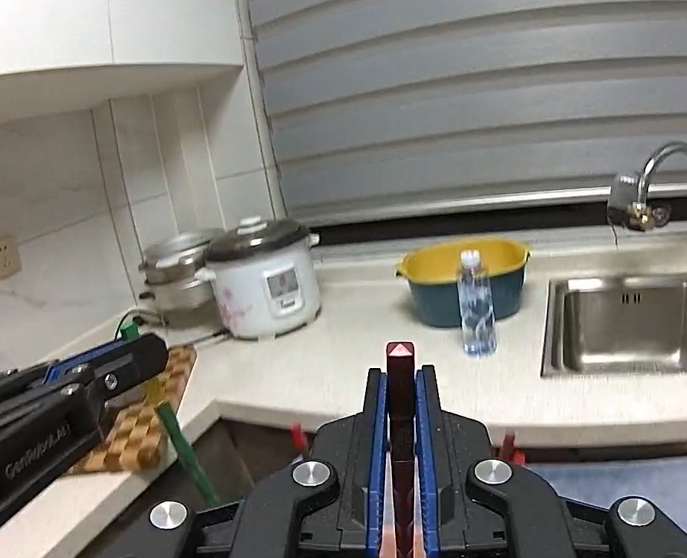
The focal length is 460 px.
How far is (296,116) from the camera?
1246mm

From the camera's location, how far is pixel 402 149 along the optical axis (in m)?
1.152

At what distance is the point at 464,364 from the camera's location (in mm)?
755

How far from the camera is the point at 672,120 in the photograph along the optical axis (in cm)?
83.1

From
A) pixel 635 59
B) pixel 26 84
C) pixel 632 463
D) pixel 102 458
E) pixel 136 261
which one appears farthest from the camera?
pixel 136 261

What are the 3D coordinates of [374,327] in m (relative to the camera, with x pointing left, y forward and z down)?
(-0.065, 0.984, 0.103)

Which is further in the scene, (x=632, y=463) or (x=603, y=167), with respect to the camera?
(x=603, y=167)

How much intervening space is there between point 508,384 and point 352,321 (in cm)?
44.6

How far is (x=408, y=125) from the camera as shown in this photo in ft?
3.681

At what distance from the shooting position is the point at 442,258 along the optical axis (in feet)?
3.383

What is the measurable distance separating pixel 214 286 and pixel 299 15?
770 millimetres

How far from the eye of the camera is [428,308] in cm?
90.0

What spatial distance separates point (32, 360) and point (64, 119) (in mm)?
657

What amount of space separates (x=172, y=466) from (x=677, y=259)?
1160 mm

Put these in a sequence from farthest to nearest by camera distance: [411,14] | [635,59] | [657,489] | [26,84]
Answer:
1. [411,14]
2. [635,59]
3. [26,84]
4. [657,489]

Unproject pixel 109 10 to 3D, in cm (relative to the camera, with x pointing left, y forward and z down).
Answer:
(52.6, 77.8, -56.4)

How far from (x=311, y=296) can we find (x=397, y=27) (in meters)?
0.706

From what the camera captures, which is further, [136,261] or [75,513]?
[136,261]

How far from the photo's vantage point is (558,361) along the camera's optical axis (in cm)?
69.9

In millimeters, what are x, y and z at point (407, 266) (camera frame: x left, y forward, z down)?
(-138, 984, -27)

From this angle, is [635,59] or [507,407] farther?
[635,59]

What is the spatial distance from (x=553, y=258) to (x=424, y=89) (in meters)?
0.527

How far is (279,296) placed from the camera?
3.258 ft
